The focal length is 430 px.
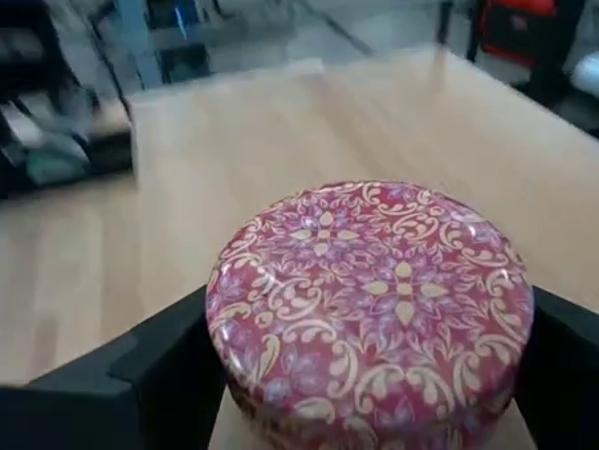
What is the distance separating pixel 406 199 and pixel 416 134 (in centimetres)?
41.0

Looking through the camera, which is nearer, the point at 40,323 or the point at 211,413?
the point at 211,413

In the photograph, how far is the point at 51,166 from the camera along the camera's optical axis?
45.1 cm

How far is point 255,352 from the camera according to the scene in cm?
8.1

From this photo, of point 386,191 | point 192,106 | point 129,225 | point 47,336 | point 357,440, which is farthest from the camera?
point 192,106

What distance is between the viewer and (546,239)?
1.148ft

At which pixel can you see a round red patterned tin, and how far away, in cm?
(369,312), 8.4 cm

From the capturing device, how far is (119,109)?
568mm

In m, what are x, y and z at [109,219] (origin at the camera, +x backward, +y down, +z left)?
(-0.424, -0.005, 0.182)

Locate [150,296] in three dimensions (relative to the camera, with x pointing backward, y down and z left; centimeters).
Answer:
(-34.4, 5.6, 11.6)

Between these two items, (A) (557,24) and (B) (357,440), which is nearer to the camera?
(B) (357,440)

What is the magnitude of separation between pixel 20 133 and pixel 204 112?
214mm

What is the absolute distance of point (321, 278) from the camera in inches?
3.65

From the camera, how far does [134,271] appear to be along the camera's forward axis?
1.205 ft

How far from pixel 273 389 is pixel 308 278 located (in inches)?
0.99

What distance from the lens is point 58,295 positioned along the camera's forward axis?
0.354 meters

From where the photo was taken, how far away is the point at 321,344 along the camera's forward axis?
0.081 meters

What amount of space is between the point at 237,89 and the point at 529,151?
1.315 ft
